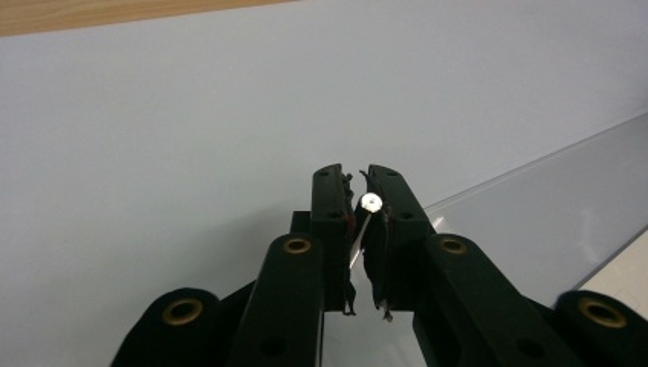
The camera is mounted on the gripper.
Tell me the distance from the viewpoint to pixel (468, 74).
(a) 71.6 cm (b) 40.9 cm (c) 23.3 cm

c

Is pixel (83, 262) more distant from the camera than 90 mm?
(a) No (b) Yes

b

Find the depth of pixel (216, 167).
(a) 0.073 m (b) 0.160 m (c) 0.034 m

b

